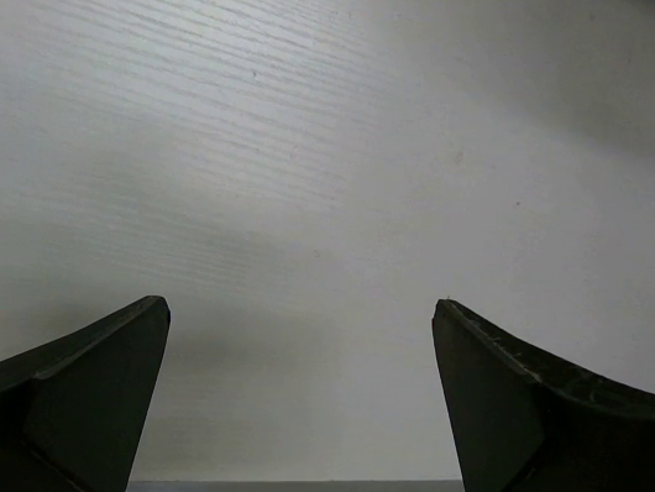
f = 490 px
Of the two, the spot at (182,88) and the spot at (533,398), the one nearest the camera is the spot at (533,398).
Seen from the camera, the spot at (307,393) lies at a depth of 0.265 metres.
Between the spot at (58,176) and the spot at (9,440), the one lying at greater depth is the spot at (58,176).
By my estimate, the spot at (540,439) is 0.079 metres from the camera.
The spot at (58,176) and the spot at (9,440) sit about 0.156 metres from each other.
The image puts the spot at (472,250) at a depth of 0.288 metres.
